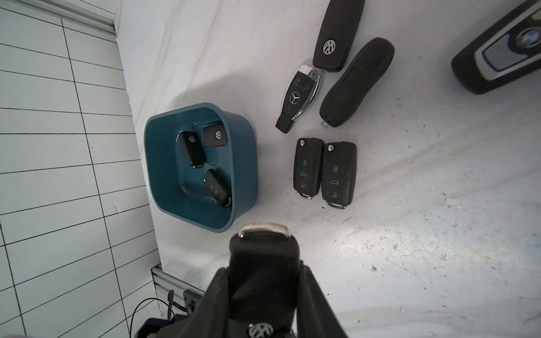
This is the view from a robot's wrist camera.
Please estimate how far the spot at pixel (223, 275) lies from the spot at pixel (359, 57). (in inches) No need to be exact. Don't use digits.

Eight inches.

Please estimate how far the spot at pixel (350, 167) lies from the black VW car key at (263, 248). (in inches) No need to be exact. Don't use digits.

Six inches.

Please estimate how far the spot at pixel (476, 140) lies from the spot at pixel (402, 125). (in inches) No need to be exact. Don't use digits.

Two inches.

